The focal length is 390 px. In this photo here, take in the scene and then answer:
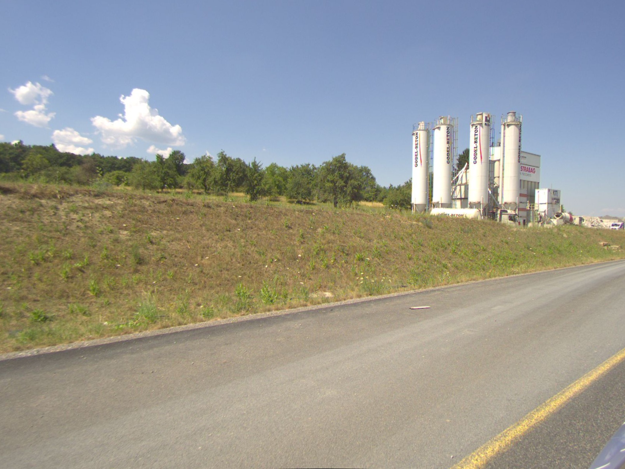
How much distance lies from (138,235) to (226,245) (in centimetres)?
251

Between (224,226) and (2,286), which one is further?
(224,226)

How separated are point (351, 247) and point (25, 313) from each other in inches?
398

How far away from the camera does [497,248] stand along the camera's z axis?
21.6 metres

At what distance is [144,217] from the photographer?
1179cm

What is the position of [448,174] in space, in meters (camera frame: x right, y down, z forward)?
(21.57, -9.05, 60.51)

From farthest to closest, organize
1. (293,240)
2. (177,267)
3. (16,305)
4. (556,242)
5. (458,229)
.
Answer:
1. (556,242)
2. (458,229)
3. (293,240)
4. (177,267)
5. (16,305)

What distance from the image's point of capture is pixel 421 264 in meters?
15.9

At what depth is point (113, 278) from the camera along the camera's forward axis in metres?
9.22

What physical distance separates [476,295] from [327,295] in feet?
13.4

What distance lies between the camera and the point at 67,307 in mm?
8002

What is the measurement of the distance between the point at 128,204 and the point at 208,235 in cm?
255

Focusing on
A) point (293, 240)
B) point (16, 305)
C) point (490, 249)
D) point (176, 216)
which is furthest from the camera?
point (490, 249)

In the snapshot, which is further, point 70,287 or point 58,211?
point 58,211

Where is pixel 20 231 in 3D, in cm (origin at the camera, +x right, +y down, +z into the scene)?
(-695, -8, 948)

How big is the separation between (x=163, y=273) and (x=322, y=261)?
208 inches

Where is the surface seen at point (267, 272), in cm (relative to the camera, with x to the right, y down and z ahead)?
(-133, 107, 1150)

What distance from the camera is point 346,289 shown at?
11620 mm

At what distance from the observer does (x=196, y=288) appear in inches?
390

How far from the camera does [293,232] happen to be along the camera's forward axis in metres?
14.4

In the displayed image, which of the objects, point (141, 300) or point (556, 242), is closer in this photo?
point (141, 300)

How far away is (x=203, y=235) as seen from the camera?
12184mm

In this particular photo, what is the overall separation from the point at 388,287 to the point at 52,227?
8841 mm
